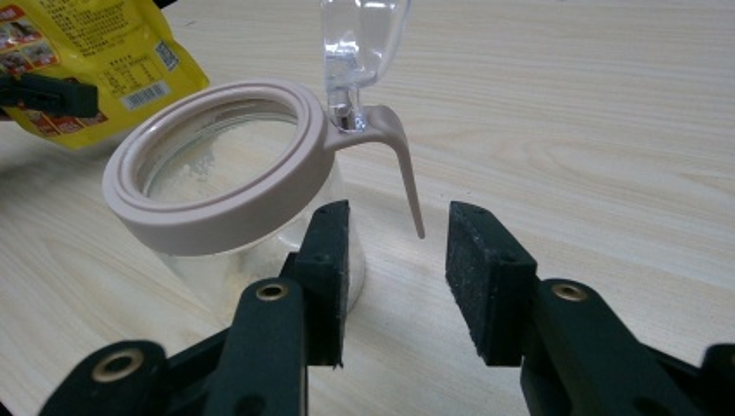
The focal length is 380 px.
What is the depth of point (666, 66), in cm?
27.4
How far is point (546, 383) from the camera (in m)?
0.070
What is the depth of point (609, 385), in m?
0.051
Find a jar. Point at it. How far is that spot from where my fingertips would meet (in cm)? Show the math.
Where the fingertips would meet: pixel (396, 236), depth ~ 11.2 cm
Jar: pixel (222, 170), depth ~ 16.7 cm
Forward = object depth - fingertip depth = 16.7 - 11.2 = 5.5 cm
Right of the fingertips ~ -7.3 cm
Down from the fingertips ~ -2.5 cm
Distance = sqrt(forward**2 + right**2 + down**2) = sqrt(5.5**2 + (-7.3)**2 + (-2.5)**2) = 9.5 cm
